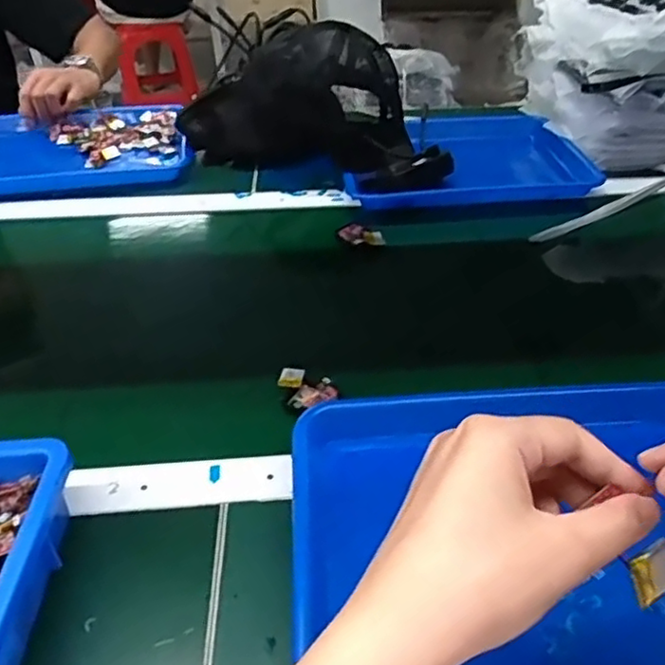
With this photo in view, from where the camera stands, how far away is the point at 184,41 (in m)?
2.337

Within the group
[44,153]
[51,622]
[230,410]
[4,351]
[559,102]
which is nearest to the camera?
[51,622]

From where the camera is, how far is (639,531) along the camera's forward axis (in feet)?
0.776

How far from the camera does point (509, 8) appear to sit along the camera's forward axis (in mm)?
1955

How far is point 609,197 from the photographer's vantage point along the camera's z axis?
0.727 m

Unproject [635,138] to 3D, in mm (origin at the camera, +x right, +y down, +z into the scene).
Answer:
(352, -225, 723)

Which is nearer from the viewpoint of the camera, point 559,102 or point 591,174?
point 591,174

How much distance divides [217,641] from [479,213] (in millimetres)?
557

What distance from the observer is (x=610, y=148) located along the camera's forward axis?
739 mm

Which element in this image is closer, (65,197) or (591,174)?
(591,174)

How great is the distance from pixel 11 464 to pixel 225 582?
0.156m

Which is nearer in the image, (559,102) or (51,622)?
(51,622)

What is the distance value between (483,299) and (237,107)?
429 mm

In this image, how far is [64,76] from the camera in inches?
37.06

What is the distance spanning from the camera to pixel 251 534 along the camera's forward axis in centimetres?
44.2

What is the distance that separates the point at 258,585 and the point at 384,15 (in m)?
2.228

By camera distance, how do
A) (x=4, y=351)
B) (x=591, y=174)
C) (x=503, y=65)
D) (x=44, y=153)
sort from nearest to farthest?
(x=591, y=174)
(x=44, y=153)
(x=4, y=351)
(x=503, y=65)

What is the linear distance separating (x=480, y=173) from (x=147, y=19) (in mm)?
1756

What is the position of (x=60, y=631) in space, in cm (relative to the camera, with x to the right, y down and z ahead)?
(-15.8, 17.5, 40.2)

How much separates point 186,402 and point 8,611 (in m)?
0.210

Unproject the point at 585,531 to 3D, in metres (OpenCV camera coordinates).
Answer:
(0.089, 0.070, 0.223)

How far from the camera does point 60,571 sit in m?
0.430

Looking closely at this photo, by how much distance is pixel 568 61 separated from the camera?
78.2 centimetres
